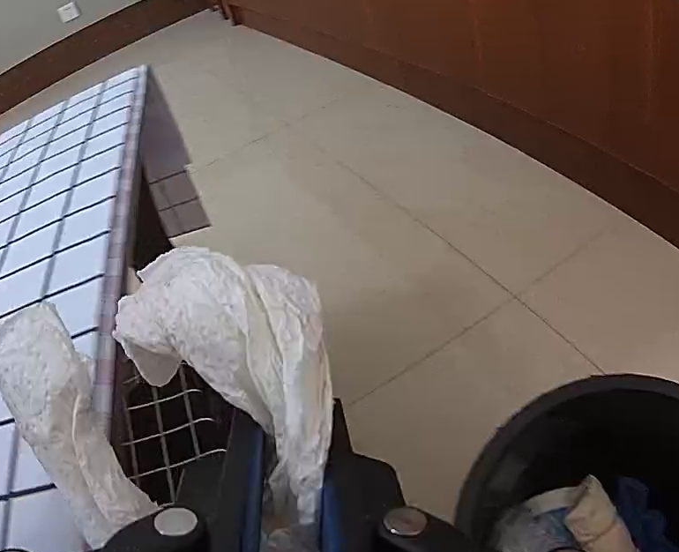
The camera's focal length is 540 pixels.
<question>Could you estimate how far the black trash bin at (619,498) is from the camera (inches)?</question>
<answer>17.0</answer>
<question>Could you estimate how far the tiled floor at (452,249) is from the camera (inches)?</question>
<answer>34.6</answer>
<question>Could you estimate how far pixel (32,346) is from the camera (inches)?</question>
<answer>3.9</answer>
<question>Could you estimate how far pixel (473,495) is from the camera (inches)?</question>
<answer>13.6</answer>
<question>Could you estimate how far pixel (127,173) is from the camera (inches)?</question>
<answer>13.3</answer>
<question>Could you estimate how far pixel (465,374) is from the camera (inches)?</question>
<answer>27.7</answer>
